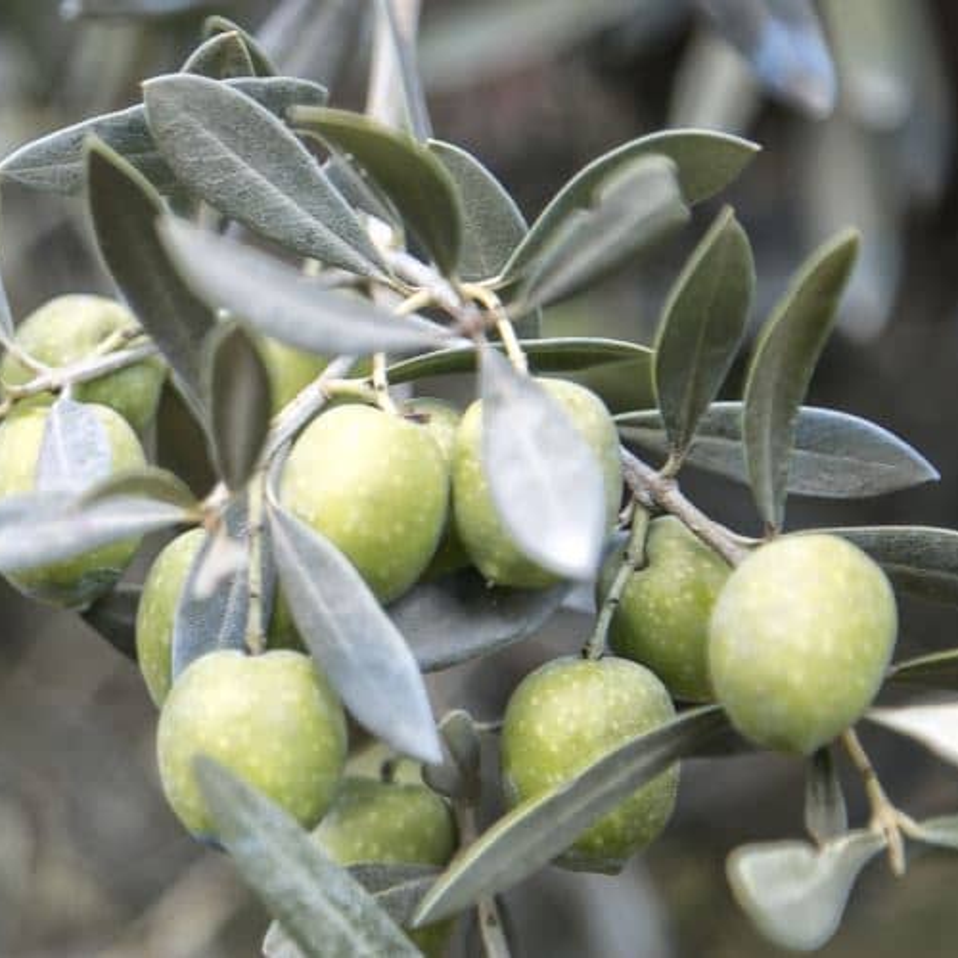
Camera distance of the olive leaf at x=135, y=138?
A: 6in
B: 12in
B
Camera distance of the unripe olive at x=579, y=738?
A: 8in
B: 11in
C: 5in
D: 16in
B
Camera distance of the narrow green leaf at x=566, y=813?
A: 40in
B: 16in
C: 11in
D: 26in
C
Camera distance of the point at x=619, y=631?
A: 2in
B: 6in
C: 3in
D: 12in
D
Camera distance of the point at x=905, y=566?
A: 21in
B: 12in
B
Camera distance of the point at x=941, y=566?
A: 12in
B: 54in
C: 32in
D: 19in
A
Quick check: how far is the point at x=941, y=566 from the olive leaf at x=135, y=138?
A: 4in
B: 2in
A
